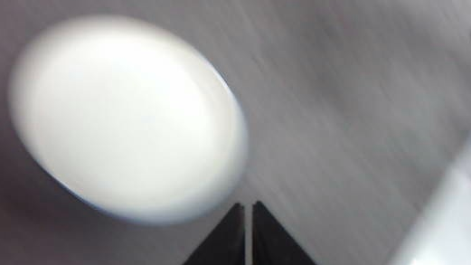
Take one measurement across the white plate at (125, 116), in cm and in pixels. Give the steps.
Physical size: about 26.0 cm
Edges: (35, 39), (224, 196)
Apparent size = sqrt((224 - 35)^2 + (196 - 39)^2) = 246 px
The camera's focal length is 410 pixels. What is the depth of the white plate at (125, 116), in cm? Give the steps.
Depth = focal length * physical size / apparent size = 410 * 26.0 / 246 = 43.3 cm
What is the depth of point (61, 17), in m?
0.465
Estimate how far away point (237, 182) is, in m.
0.426
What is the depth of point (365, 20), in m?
0.645
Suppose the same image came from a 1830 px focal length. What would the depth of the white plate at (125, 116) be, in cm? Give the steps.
Depth = focal length * physical size / apparent size = 1830 * 26.0 / 246 = 193.4 cm
